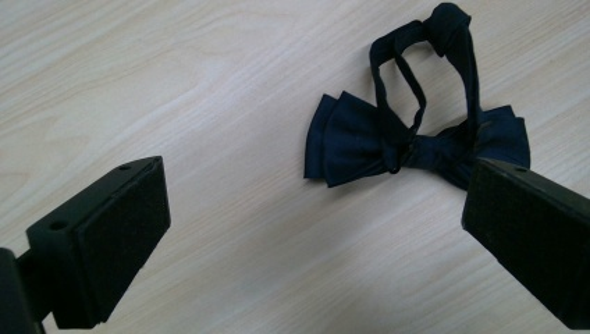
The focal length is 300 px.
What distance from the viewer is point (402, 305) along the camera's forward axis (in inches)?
6.25

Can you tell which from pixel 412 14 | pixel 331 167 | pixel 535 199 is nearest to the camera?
pixel 535 199

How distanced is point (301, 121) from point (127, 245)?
118 millimetres

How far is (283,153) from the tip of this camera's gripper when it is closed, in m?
0.06

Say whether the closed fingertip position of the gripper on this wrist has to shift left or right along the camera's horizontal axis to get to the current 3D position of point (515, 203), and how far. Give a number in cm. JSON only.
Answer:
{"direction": "right", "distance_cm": 4.5}

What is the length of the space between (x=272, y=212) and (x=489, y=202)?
0.353 ft

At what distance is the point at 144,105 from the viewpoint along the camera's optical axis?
0.18 metres

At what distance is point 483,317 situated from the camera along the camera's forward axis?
6.16 inches

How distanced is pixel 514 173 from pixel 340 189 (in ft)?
0.31

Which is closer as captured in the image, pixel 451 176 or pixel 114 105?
pixel 451 176

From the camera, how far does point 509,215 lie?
0.08 meters

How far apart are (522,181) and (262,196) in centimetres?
12.1

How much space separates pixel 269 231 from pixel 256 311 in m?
0.04

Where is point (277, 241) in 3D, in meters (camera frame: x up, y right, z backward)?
(-0.041, -0.010, -0.165)

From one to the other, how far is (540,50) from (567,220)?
0.16 meters

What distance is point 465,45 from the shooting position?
0.14 meters

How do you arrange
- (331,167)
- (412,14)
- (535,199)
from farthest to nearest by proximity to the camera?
(412,14) > (331,167) > (535,199)

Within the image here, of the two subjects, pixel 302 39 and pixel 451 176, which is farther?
pixel 302 39

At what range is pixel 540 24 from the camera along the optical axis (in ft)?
0.57

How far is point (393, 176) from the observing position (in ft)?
0.55

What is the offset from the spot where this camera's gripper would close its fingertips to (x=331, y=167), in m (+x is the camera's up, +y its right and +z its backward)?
(0.002, 0.009, -0.044)

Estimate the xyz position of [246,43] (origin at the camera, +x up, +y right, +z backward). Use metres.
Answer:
(0.073, -0.029, -0.179)

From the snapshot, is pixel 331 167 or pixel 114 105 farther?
pixel 114 105

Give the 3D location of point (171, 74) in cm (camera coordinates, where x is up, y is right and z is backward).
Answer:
(5.5, -7.3, -17.9)

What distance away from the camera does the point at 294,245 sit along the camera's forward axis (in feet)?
0.54

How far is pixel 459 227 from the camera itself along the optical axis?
0.16 meters

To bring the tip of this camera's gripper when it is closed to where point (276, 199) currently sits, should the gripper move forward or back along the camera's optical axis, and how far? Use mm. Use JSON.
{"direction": "forward", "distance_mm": 56}
